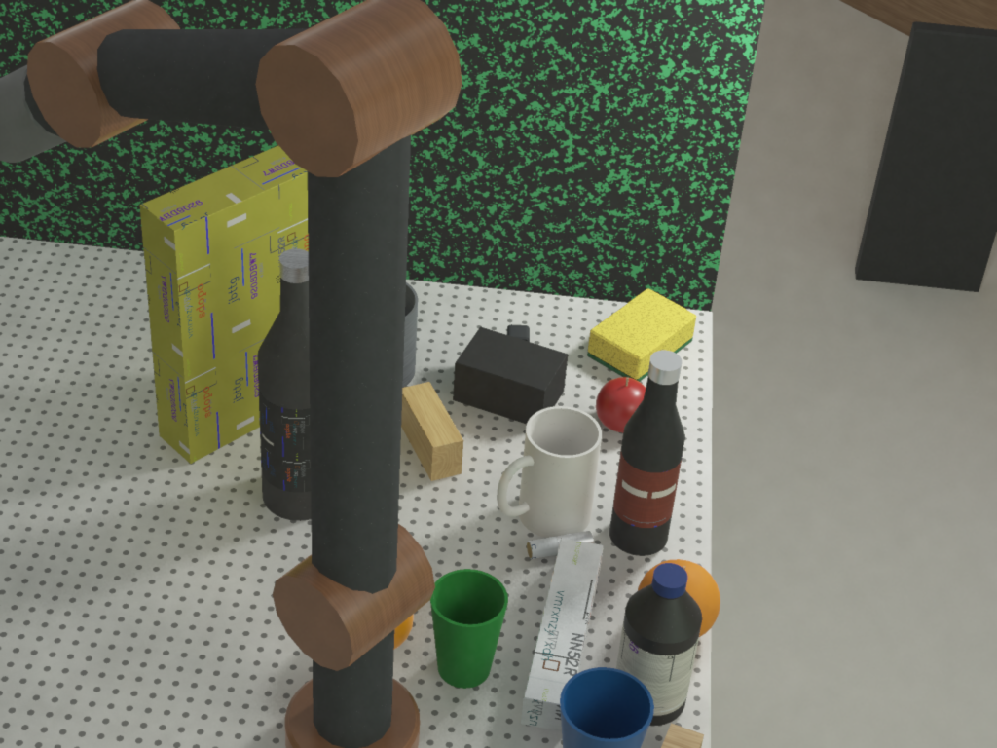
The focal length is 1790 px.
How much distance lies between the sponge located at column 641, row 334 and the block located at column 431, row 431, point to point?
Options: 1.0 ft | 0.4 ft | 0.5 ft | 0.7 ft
1.0 ft

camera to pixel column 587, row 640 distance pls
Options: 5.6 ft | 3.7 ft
5.6 ft

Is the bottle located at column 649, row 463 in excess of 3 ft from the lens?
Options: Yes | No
Yes

